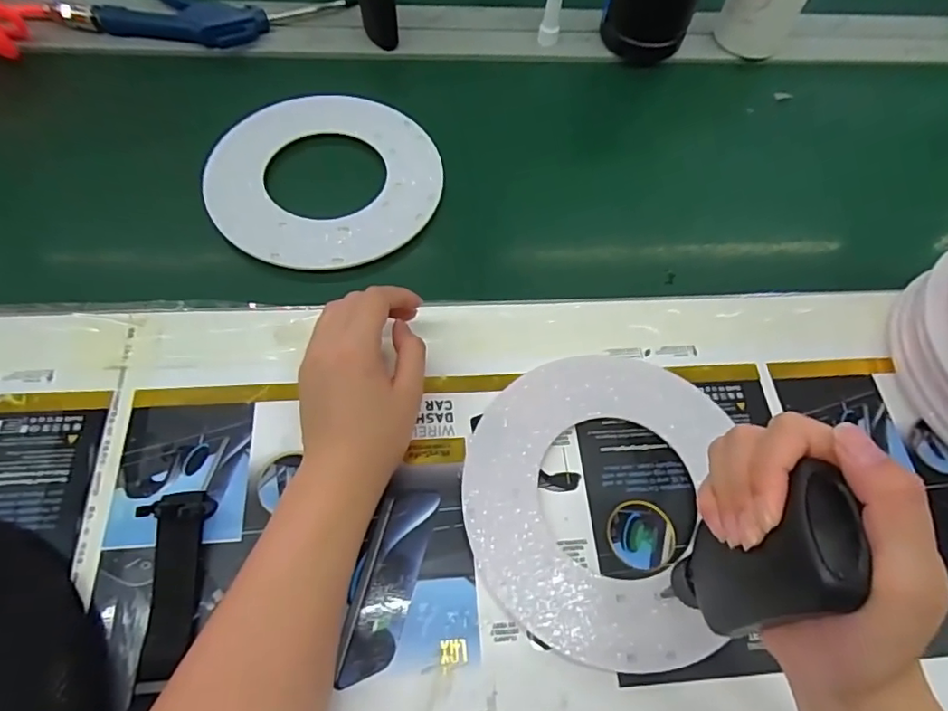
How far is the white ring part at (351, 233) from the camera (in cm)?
47.1
